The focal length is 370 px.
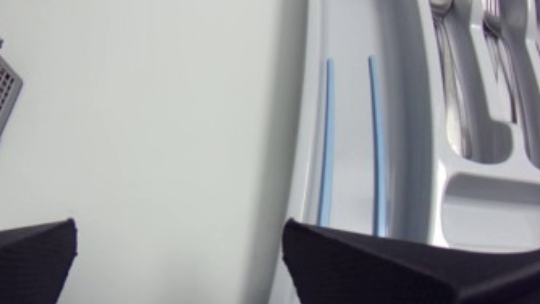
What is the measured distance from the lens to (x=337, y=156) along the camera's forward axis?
0.828 ft

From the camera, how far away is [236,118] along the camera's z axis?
0.875ft

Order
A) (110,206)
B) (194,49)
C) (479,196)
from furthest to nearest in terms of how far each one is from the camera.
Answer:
(194,49), (110,206), (479,196)

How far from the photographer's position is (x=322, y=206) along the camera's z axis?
0.774 ft

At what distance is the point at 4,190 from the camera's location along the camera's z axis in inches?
9.55

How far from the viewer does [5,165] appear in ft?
0.82

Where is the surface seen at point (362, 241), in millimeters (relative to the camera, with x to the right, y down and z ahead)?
(23, 21, 86)

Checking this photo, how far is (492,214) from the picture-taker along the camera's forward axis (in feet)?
0.73

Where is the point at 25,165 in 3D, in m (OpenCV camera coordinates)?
(-0.197, 0.013, 0.252)

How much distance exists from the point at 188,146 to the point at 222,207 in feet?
0.17

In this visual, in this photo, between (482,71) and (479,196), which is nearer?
(479,196)

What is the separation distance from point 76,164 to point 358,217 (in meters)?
0.21

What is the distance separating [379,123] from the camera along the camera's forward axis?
260 millimetres

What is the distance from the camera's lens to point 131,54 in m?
0.29

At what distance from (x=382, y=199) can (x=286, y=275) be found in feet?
0.29

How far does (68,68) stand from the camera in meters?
0.29

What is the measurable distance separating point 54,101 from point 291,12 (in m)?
0.22

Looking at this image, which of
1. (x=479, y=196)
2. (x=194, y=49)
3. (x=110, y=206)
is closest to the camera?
(x=479, y=196)

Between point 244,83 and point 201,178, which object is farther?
point 244,83

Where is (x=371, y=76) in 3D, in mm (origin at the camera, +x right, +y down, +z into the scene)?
(81, -57, 278)

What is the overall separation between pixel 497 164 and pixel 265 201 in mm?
155

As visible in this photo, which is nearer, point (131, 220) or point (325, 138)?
point (131, 220)

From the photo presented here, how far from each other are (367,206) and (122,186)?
17.1 centimetres
